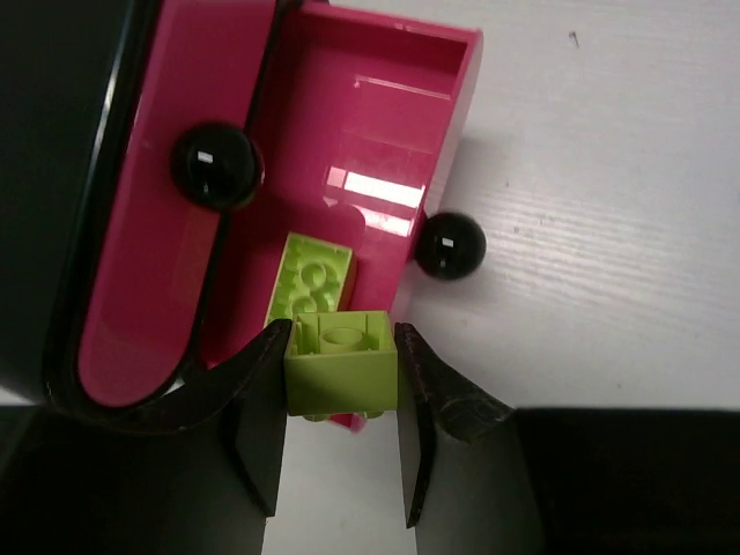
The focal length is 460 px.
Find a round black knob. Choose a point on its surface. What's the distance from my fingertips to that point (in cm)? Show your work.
Where the fingertips would meet: at (344, 333), depth ≈ 14.9 cm
Round black knob: at (451, 248), depth ≈ 18.6 cm
Ahead = object depth - fingertip depth = 18.6 - 14.9 = 3.7 cm
Right of the fingertips ≈ 4.2 cm
Down from the fingertips ≈ -3.1 cm
Total distance = √(ahead² + right² + down²) = √(3.7² + 4.2² + (-3.1)²) = 6.4 cm
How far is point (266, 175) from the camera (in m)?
0.226
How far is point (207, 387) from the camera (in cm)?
9.0
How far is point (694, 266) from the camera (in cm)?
23.9
